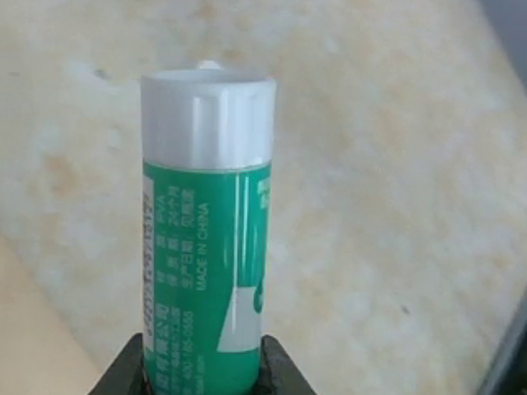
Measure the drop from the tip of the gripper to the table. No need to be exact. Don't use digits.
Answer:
One hundred fifty-two millimetres
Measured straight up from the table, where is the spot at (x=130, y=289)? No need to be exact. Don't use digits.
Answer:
Zero millimetres
